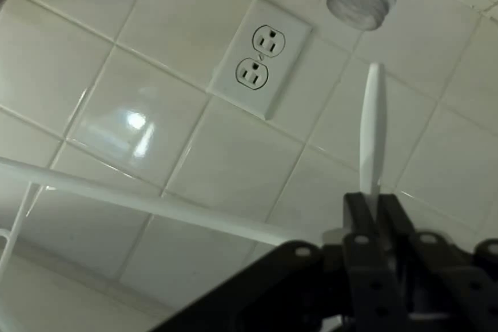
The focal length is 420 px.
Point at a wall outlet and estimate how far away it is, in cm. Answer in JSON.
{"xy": [259, 56], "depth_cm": 44.0}
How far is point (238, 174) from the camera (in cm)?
44.5
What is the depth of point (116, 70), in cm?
42.9
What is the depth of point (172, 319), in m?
0.093
